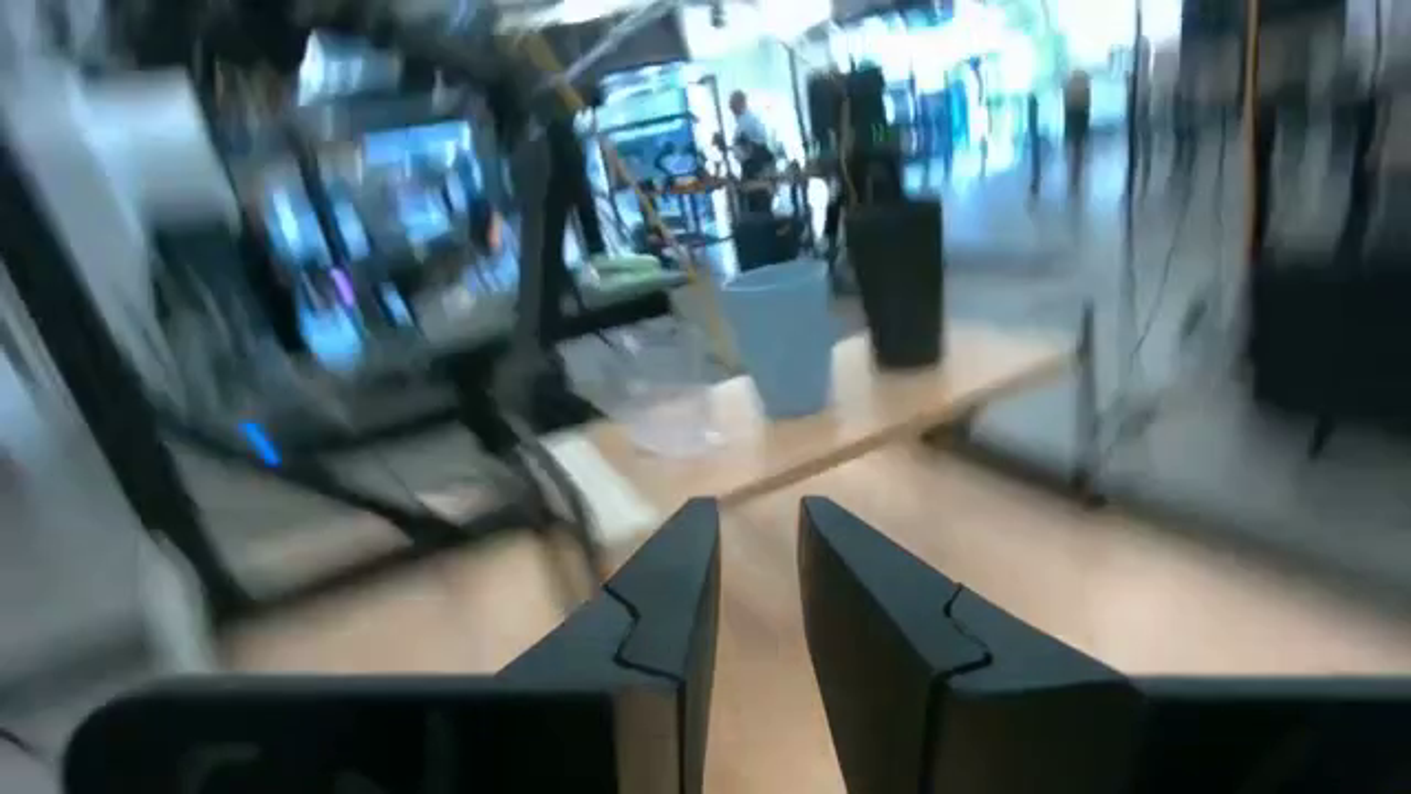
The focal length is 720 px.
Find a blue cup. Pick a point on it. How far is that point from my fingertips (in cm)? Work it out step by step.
Where the fingertips would meet: pixel (770, 522), depth ≈ 10.9 cm
Blue cup: pixel (772, 296), depth ≈ 50.5 cm
Ahead = object depth − fingertip depth = 50.5 − 10.9 = 39.6 cm
Right of the fingertips ≈ 4.0 cm
Down from the fingertips ≈ -9.2 cm
Distance = √(ahead² + right² + down²) = √(39.6² + 4.0² + (-9.2)²) = 40.9 cm
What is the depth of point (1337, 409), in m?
1.776
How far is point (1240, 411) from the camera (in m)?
2.228
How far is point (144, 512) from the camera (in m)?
0.635
